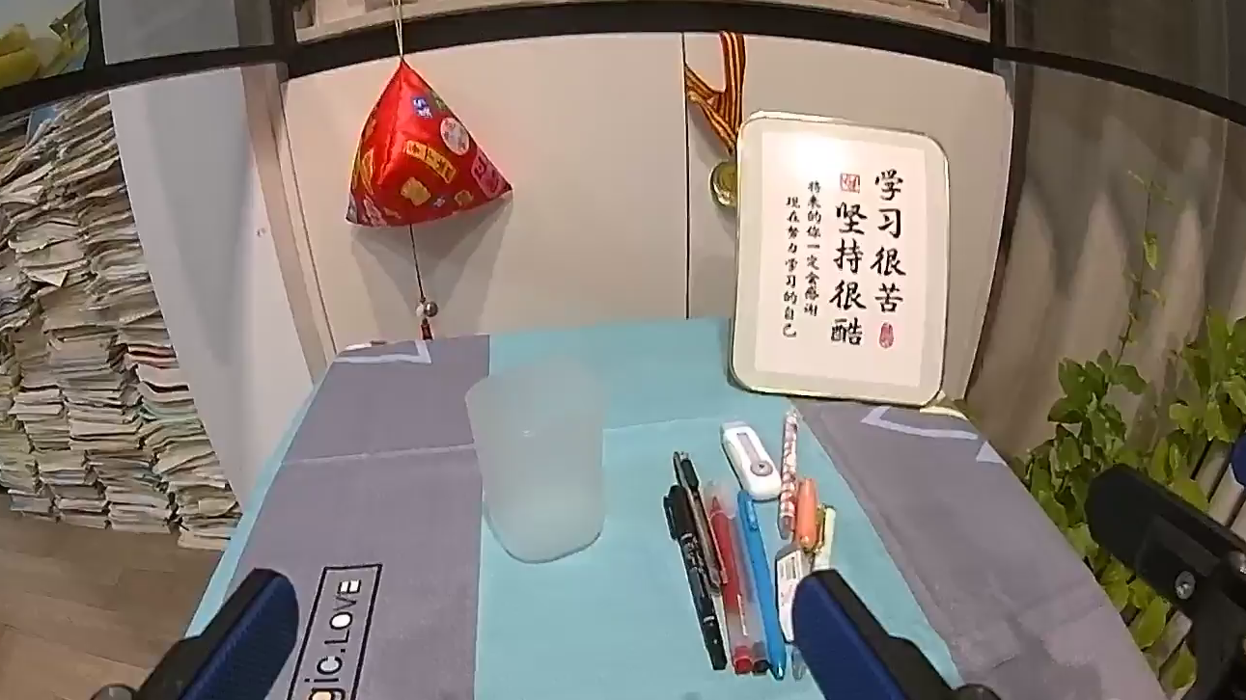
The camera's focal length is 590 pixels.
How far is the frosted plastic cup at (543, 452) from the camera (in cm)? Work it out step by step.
Physical span ≈ 11.6 cm
Edge pixels: (528, 364), (562, 556)
Span in the image = √((562 - 528)² + (556 - 364)²) = 195 px
Distance from the camera = focal length × physical span / span in the image = 590 × 11.6 / 195 = 35.1 cm
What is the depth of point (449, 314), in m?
0.82
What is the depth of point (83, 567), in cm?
101.5
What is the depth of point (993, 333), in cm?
85.7
